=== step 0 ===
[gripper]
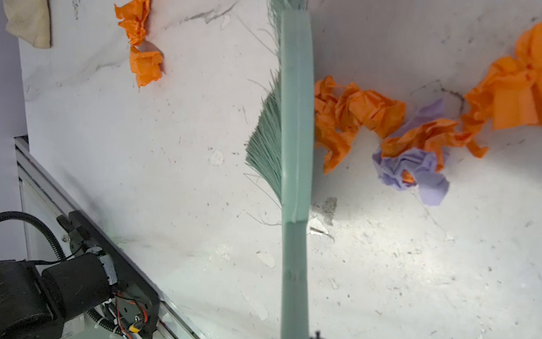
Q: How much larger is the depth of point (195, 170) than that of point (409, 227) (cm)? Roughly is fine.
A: about 11 centimeters
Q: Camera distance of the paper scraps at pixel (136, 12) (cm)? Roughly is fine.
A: about 26 centimeters
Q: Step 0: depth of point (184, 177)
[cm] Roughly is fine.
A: about 28 centimeters
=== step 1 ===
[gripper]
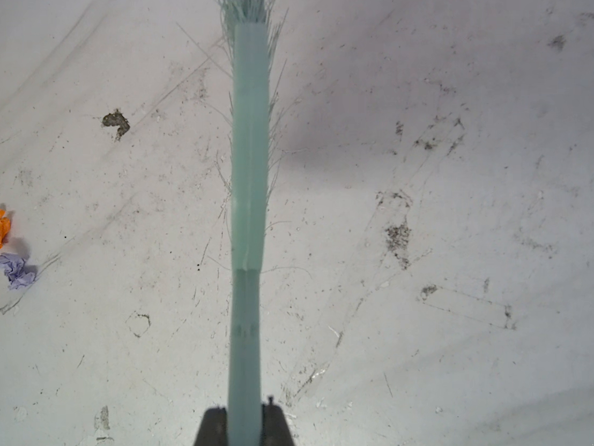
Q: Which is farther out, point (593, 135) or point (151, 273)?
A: point (151, 273)
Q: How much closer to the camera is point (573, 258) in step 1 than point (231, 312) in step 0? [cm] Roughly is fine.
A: 4 centimeters
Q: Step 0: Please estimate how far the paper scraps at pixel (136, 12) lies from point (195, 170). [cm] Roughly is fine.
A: about 13 centimeters
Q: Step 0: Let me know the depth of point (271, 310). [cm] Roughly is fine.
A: about 24 centimeters
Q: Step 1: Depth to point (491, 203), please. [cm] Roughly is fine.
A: about 24 centimeters
